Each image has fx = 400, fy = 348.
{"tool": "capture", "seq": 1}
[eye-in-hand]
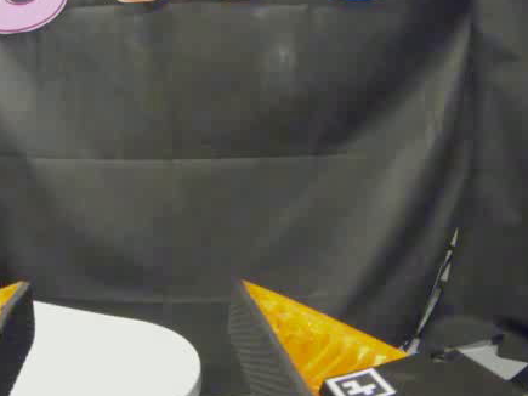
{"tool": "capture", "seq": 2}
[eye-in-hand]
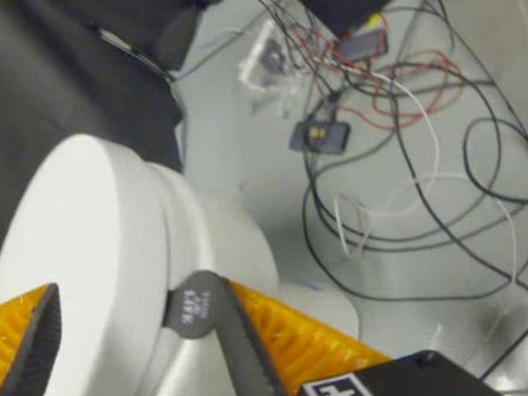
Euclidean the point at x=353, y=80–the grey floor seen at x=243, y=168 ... 31.3 centimeters
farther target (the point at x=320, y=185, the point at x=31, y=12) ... the point at x=31, y=12
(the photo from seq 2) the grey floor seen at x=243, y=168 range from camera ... 84.9 centimeters
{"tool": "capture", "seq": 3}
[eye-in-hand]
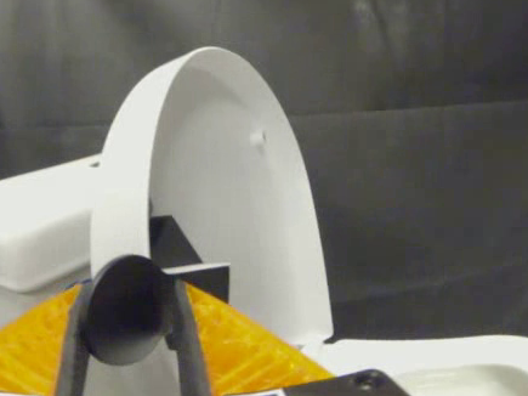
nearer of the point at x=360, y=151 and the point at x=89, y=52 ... the point at x=89, y=52
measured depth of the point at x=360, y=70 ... 59.1 centimeters
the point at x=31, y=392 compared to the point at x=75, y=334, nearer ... the point at x=31, y=392
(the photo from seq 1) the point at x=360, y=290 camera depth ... 95.5 centimeters
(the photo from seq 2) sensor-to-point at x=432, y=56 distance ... 58.0 centimeters
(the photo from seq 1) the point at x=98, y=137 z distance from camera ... 75.7 centimeters
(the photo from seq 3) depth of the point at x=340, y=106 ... 61.2 centimeters
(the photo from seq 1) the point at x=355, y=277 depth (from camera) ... 94.0 centimeters
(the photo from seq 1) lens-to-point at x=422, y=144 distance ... 88.5 centimeters
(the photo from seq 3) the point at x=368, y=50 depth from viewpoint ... 58.0 centimeters
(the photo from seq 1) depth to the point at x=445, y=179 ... 92.4 centimeters
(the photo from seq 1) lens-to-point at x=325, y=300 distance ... 94.7 centimeters
